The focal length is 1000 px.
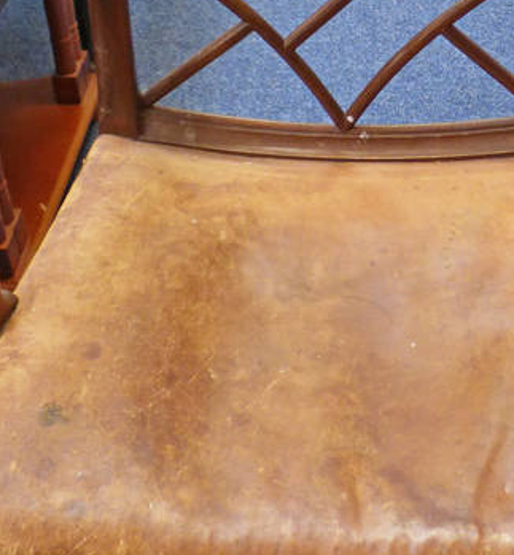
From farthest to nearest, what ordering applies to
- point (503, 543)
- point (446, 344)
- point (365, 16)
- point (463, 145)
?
1. point (365, 16)
2. point (463, 145)
3. point (446, 344)
4. point (503, 543)

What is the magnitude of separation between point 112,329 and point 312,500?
0.22 metres

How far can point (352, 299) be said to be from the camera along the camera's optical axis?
0.86m

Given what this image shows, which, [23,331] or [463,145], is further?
[463,145]

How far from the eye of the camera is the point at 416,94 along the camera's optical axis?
1.84 m

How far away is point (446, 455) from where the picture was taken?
0.72 m

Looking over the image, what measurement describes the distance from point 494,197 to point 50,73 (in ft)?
3.99

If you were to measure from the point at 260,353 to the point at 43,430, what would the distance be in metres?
0.18

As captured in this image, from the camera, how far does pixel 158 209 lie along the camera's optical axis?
936 millimetres

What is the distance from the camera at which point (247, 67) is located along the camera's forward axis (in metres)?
1.91

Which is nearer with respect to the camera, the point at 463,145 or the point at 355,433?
the point at 355,433

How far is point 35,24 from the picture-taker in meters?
2.08

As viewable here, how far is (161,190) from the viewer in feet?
3.15

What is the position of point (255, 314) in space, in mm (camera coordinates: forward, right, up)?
(846, 0, -30)

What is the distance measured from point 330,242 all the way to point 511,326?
0.19 meters

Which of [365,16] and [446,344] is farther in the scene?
[365,16]

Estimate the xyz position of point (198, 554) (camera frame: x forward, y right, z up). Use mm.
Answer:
(679, -38, -184)

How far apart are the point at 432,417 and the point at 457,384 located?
1.6 inches

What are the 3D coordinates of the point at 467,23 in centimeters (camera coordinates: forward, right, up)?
(202, 44, 53)

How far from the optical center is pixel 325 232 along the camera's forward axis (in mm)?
924

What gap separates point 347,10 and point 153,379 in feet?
4.82

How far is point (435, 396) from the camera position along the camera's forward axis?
769 millimetres

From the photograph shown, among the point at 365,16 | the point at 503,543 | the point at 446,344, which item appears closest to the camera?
the point at 503,543
